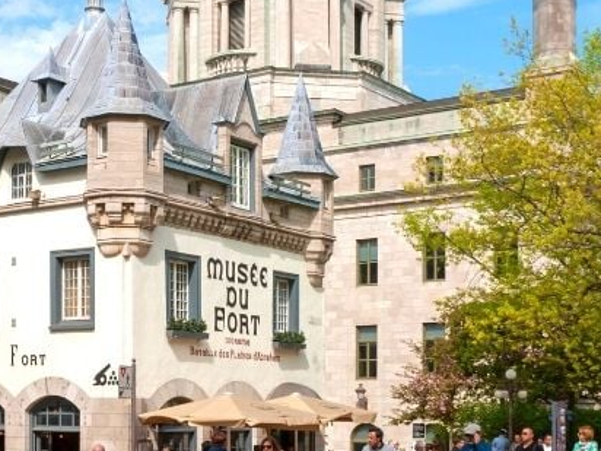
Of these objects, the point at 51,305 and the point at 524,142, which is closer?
the point at 51,305

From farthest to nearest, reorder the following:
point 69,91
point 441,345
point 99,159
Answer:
point 441,345 → point 69,91 → point 99,159

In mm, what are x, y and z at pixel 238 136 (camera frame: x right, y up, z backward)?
(-1606, 2305, -36275)

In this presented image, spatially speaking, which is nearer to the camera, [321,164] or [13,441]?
[13,441]

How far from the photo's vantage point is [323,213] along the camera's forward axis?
39.5 meters

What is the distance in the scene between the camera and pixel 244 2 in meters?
63.9

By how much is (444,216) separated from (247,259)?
7850 millimetres

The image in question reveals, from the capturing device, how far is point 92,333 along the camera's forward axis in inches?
1266

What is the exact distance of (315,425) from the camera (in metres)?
31.5

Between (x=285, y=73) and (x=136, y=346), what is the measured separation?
31703 millimetres

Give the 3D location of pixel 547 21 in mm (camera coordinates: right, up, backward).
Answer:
(10396, 8592, -59229)

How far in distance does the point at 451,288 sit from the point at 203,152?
882 inches

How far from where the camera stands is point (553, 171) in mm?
37967

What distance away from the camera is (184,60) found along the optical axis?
68035mm

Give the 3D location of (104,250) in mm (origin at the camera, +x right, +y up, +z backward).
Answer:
(-4472, -565, -31850)

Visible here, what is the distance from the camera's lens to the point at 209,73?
64.2 meters

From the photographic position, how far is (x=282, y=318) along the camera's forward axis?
38166 millimetres

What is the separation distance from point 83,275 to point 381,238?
84.6 ft

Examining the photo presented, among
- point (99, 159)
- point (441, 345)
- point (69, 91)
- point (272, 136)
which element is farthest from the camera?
point (272, 136)

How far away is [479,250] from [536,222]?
262 cm

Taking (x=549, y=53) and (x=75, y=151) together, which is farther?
(x=549, y=53)

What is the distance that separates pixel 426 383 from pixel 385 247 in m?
8.60

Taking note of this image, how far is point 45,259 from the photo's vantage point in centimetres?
3292
